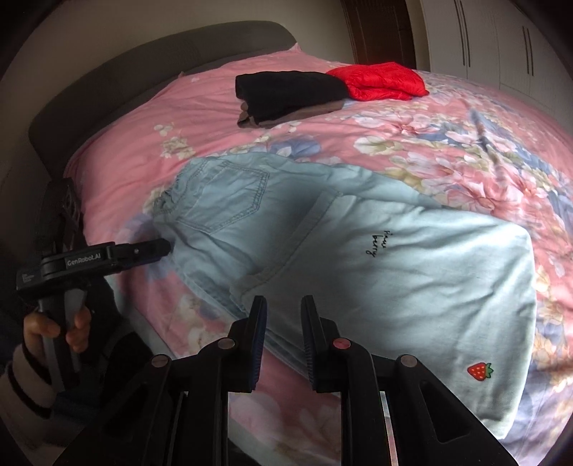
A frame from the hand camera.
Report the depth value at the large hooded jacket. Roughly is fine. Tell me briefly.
I don't see a large hooded jacket.
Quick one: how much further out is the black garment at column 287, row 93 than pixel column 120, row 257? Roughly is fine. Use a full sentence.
How much farther the black garment at column 287, row 93 is than pixel column 120, row 257 from the camera: 25 centimeters.
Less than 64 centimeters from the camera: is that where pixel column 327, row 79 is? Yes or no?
Yes.
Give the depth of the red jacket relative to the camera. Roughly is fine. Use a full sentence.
The image puts the red jacket at a depth of 38 centimeters.
